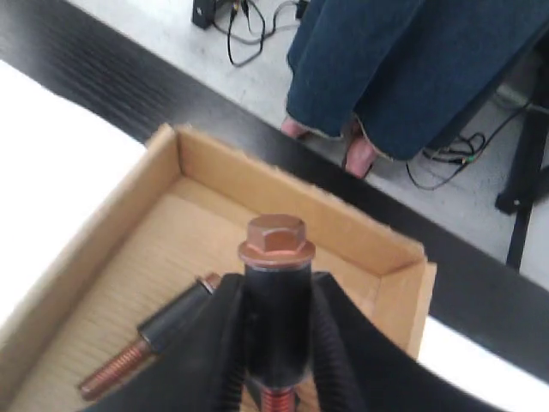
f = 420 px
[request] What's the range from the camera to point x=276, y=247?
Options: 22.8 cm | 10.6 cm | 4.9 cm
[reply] 10.6 cm
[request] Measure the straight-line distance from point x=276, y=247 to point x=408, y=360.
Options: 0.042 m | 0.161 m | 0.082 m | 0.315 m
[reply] 0.042 m
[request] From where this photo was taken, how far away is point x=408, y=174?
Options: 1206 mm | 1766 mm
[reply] 1206 mm
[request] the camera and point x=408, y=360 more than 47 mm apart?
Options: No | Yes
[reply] Yes
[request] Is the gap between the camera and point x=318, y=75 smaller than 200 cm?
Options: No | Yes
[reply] Yes
